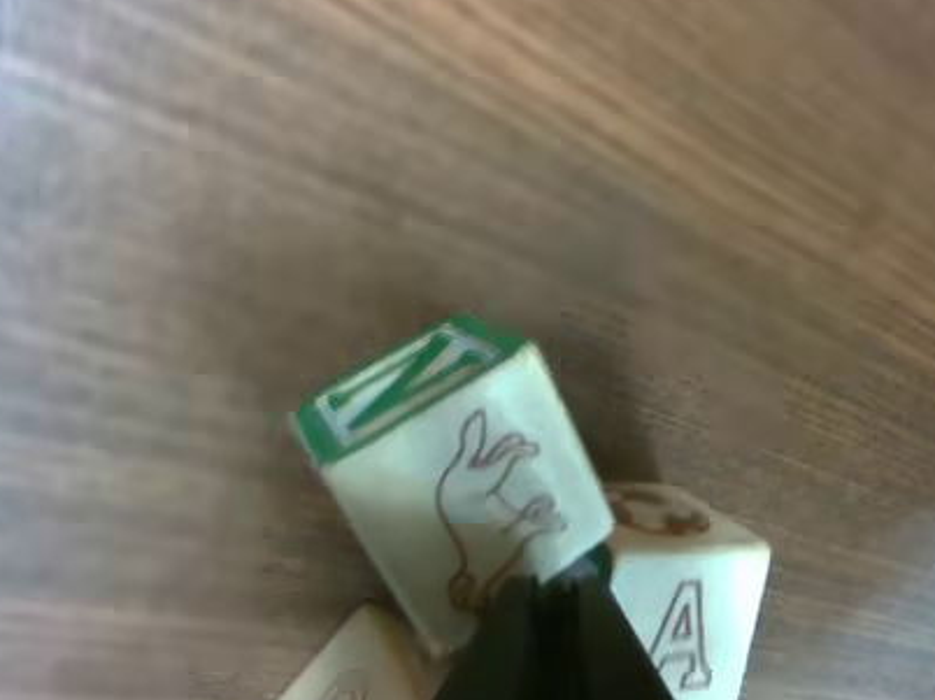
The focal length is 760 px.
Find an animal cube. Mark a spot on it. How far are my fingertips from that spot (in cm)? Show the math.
Where the fingertips would meet: at (554, 616), depth ≈ 9.5 cm
Animal cube: at (438, 436), depth ≈ 8.9 cm
Ahead = object depth - fingertip depth = 8.9 - 9.5 = -0.6 cm
Right of the fingertips ≈ -1.3 cm
Down from the fingertips ≈ -2.4 cm
Total distance = √(ahead² + right² + down²) = √((-0.6)² + (-1.3)² + (-2.4)²) = 2.8 cm
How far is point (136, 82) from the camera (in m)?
0.094
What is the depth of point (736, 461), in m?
0.152
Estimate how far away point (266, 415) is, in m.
0.108
